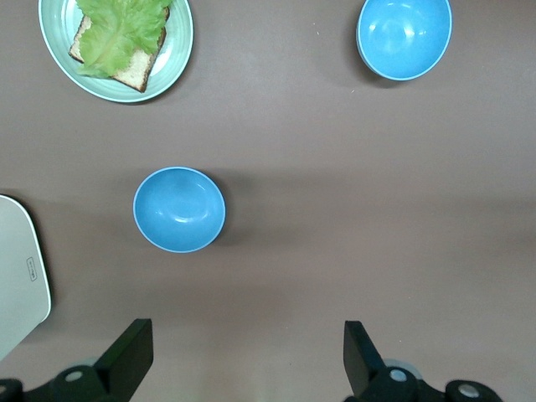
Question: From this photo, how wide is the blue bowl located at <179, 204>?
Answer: 134 mm

